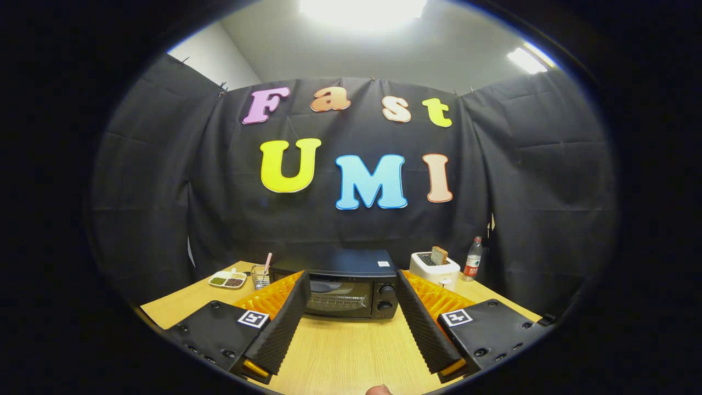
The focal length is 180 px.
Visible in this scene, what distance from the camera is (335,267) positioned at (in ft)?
1.30

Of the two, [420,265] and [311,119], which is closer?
[420,265]

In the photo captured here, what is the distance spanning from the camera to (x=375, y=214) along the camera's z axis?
34.60 inches

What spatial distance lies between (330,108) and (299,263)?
37.63 inches

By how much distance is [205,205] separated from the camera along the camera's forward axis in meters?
0.75

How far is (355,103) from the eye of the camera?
92.1 cm

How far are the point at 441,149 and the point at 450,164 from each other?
0.12 meters

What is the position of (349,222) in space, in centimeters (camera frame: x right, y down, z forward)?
(-3.4, 12.6, 86.8)

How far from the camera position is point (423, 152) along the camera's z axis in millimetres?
917

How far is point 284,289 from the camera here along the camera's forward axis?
0.10 meters

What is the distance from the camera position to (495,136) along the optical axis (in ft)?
2.35

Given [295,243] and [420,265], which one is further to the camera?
[295,243]

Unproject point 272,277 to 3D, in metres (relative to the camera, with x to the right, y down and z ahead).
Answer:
(-0.199, 0.212, 0.346)

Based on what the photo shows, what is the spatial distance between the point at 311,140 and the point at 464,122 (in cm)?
99.4

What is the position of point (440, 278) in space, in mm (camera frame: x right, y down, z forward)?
(243, 259, 420)

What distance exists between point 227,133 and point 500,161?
163.8 cm

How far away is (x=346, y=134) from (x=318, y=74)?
858 mm

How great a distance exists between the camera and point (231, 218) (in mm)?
791

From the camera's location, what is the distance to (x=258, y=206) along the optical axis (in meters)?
0.82

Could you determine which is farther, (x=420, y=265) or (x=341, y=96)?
(x=341, y=96)

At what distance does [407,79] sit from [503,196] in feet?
4.24
